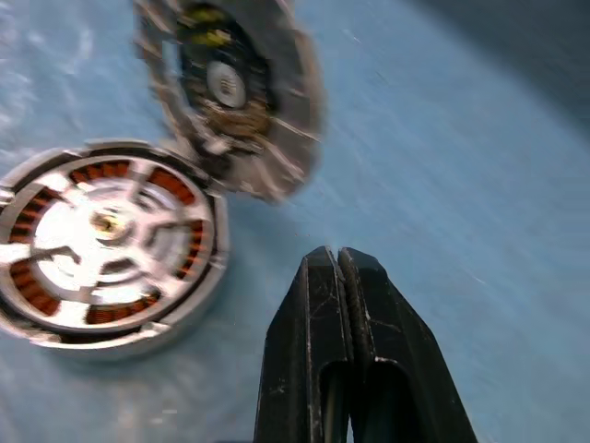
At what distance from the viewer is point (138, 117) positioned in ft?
0.735

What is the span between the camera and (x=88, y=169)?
16.1 centimetres

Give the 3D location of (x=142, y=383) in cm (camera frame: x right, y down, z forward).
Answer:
(-6.3, 6.7, 15.2)

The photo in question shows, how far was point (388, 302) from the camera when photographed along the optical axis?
7.2cm

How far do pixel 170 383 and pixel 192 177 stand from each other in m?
0.091

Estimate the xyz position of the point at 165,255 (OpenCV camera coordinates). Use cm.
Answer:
(-5.2, 1.3, 15.0)

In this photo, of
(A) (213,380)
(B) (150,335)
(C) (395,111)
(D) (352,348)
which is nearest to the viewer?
(D) (352,348)

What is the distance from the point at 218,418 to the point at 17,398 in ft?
0.263

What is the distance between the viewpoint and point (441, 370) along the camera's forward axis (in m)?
0.061

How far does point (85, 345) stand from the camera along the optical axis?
12.8 centimetres

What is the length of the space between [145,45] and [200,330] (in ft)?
0.402

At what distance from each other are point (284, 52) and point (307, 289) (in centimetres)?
7.2

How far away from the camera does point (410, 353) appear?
0.062m

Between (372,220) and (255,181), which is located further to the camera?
(372,220)

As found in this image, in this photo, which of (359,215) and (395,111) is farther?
(395,111)

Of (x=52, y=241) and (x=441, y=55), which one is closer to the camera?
(x=52, y=241)

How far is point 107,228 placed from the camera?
5.89 inches

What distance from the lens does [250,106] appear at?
0.132m

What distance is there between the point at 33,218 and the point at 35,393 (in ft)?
0.231

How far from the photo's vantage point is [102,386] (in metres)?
0.150

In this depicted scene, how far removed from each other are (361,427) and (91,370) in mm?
131

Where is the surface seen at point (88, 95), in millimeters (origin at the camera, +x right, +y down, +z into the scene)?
(-127, -81, 226)

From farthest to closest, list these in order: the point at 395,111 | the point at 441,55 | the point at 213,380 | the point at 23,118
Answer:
1. the point at 441,55
2. the point at 395,111
3. the point at 23,118
4. the point at 213,380
